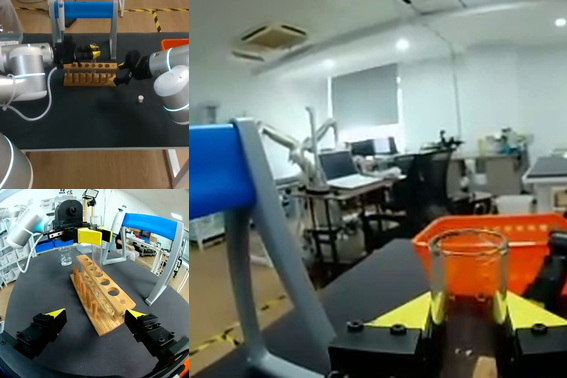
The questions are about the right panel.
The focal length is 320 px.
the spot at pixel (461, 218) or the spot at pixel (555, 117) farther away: the spot at pixel (555, 117)
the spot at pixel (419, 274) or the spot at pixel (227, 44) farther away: the spot at pixel (227, 44)
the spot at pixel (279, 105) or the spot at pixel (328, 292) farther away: the spot at pixel (279, 105)
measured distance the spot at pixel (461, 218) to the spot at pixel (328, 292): 27.2 cm
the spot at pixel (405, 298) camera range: 47.6 cm
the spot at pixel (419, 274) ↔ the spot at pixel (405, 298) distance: 9.4 cm
